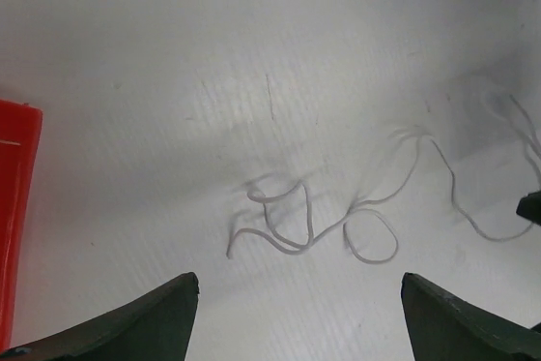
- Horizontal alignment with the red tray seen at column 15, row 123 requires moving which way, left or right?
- Left
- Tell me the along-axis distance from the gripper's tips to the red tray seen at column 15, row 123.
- Approx. 4.6cm
